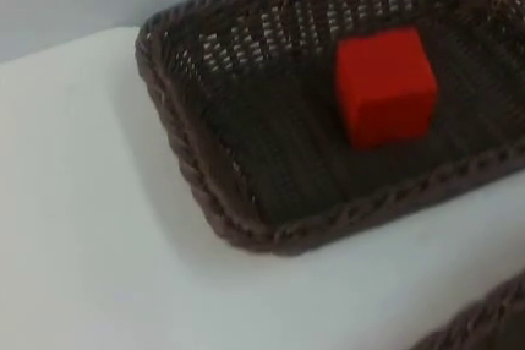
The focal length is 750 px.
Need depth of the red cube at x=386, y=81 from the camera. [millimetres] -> 446 mm
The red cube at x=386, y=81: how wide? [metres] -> 0.057 m
